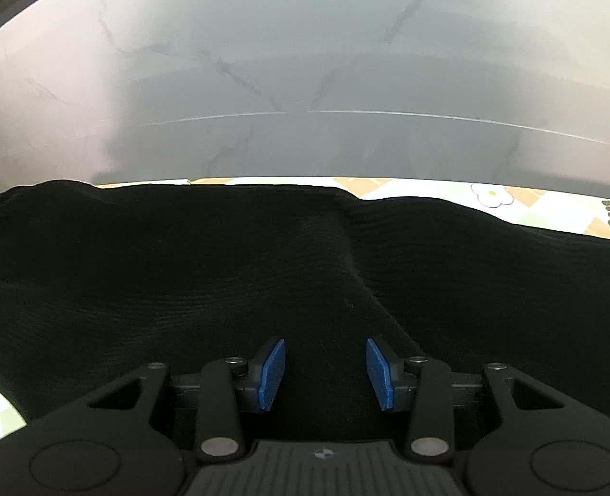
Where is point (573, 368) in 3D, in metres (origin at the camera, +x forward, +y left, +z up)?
(0.143, -0.141, -0.062)

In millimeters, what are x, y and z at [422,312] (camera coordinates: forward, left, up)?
(179, -61, -33)

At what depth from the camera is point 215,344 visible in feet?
0.52

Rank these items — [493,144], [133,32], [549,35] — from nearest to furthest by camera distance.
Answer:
1. [549,35]
2. [133,32]
3. [493,144]

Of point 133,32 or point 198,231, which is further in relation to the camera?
point 133,32

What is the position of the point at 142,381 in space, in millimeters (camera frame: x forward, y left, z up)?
(81, 42, -34)

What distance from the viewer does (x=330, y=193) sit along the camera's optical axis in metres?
0.22

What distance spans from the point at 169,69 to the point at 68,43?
175 mm

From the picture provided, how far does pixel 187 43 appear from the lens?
417 millimetres

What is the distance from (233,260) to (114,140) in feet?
1.55

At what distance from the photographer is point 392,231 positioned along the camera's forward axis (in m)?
0.21

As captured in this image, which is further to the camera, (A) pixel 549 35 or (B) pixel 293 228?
(A) pixel 549 35

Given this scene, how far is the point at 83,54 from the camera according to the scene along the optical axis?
397 millimetres

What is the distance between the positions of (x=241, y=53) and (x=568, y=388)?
1.639 ft

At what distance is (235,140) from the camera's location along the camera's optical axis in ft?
1.78

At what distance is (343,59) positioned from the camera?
426 millimetres

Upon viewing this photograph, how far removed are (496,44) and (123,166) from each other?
0.61 m

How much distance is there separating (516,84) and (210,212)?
43.2 centimetres

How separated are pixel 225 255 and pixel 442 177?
43.3cm

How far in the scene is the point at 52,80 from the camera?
415 millimetres

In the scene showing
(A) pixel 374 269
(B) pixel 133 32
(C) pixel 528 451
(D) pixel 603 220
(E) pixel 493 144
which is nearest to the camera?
(C) pixel 528 451

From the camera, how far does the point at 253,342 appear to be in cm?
15.8
